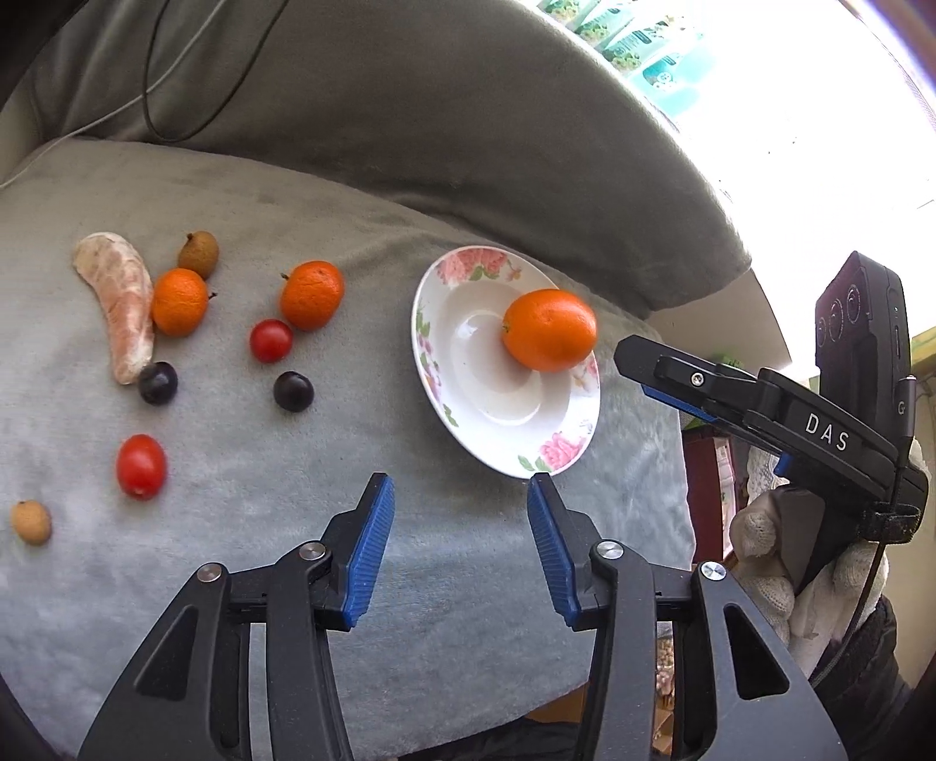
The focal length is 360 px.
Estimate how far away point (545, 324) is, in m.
0.244
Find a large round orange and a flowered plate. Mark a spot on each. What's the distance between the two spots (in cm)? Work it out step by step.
Large round orange: at (550, 328), depth ≈ 24.3 cm
Flowered plate: at (525, 421), depth ≈ 27.1 cm
Offset in the image plane ≈ 6.8 cm
Depth offset = 27.1 - 24.3 = 2.8 cm
Total distance = √(offset in the image plane² + depth offset²) = √(6.8² + 2.8²) = 7.4 cm
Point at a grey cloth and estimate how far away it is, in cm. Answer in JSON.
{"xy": [460, 645], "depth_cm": 19.2}
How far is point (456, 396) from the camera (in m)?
0.234
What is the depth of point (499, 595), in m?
0.218
